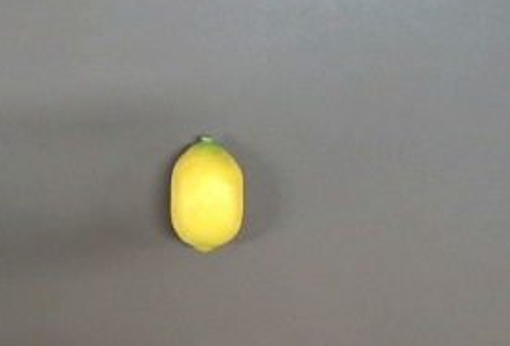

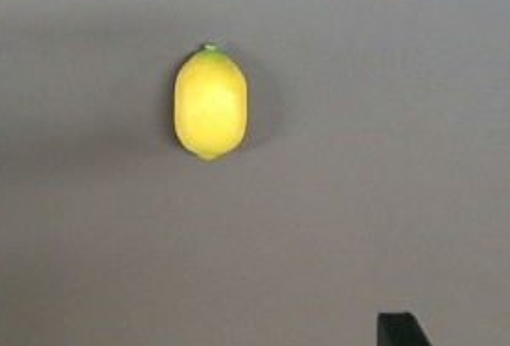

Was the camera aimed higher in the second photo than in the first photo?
no
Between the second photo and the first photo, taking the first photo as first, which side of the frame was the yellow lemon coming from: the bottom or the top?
the bottom
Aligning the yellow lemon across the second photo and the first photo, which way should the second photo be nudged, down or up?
down
